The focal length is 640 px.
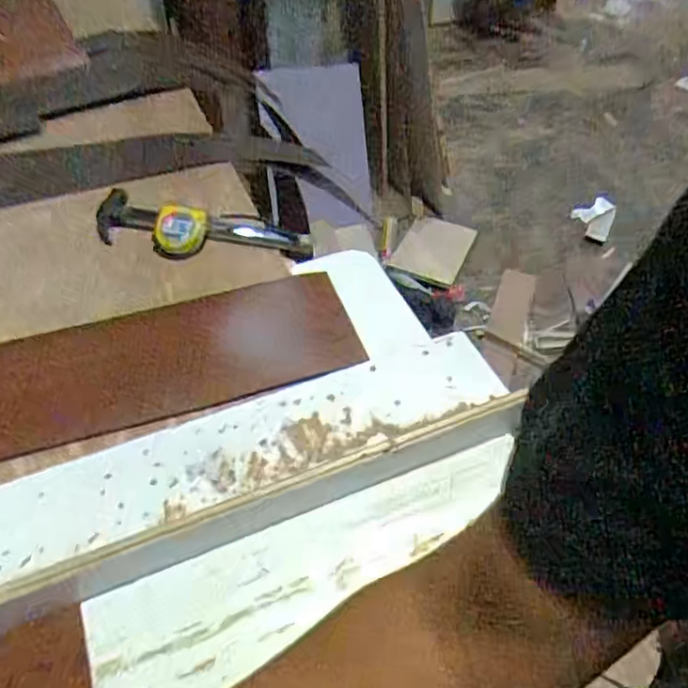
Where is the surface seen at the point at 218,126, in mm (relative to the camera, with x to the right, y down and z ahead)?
(-227, -394, 1161)

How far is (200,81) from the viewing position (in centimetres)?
112.0

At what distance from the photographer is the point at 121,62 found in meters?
1.054

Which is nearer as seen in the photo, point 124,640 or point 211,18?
point 124,640

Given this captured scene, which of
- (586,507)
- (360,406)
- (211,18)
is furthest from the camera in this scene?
(211,18)

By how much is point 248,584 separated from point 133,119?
2.884 feet

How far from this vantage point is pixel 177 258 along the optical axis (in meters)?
0.904

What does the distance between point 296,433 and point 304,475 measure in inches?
2.05

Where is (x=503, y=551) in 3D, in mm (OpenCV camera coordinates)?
(82, 107, 331)

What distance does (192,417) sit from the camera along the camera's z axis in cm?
70.6

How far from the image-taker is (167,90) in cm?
109.2

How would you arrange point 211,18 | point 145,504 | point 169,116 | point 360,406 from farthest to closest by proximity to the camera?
1. point 169,116
2. point 211,18
3. point 360,406
4. point 145,504

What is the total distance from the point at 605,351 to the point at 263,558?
0.401 m

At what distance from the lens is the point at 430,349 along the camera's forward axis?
2.505 feet

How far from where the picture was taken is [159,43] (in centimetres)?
100.5

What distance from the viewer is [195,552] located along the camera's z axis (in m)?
0.599

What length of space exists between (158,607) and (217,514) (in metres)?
0.094

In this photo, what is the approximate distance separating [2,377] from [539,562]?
0.652 metres

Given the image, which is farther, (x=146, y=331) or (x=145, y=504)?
(x=146, y=331)

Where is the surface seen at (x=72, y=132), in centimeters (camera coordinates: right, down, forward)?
(-48.0, -37.5, 113.4)

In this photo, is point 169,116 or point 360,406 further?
point 169,116

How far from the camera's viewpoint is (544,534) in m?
0.332

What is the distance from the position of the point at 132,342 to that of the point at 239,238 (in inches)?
9.05
